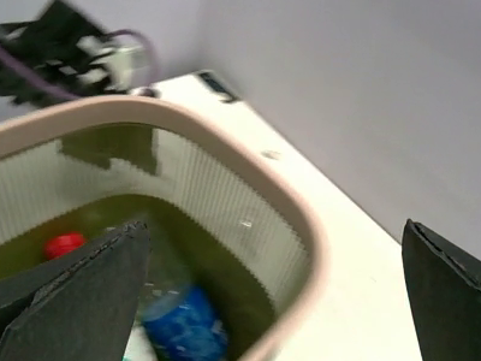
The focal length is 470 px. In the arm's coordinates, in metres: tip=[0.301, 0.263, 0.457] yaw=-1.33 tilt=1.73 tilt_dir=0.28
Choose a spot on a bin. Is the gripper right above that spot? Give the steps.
Bin: at (82, 166)
Where the gripper would land: below the picture
Gap right in the picture ≈ -0.142 m
Gap up in the picture ≈ 0.218 m
Picture right, in the arm's axes = (cos(yaw), sin(yaw)) = (cos(-1.33), sin(-1.33)) = (0.238, -0.971)
Picture up, in the arm's axes = (-sin(yaw), cos(yaw)) = (0.971, 0.238)
Move = gap right · picture right + gap up · picture up = -0.142 · (0.238, -0.971) + 0.218 · (0.971, 0.238) = (0.178, 0.190) m
Target = tip + move = (0.301, 0.263) + (0.178, 0.190) = (0.479, 0.453) m
Length of the move = √(0.178² + 0.190²) = 0.260 m
Lined up (within 0.02 m)? 0.260 ≥ 0.02, so no
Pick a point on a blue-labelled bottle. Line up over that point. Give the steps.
Blue-labelled bottle: at (183, 326)
Where the gripper would land: below the picture
Gap right in the picture ≈ -0.031 m
Gap up in the picture ≈ 0.143 m
Picture right, in the arm's axes = (cos(yaw), sin(yaw)) = (cos(-1.33), sin(-1.33)) = (0.238, -0.971)
Picture up, in the arm's axes = (-sin(yaw), cos(yaw)) = (0.971, 0.238)
Move = gap right · picture right + gap up · picture up = -0.031 · (0.238, -0.971) + 0.143 · (0.971, 0.238) = (0.131, 0.064) m
Target = tip + move = (0.301, 0.263) + (0.131, 0.064) = (0.432, 0.327) m
Length of the move = √(0.131² + 0.064²) = 0.146 m
Lined up already (within 0.02 m)? 0.146 ≥ 0.02, so no
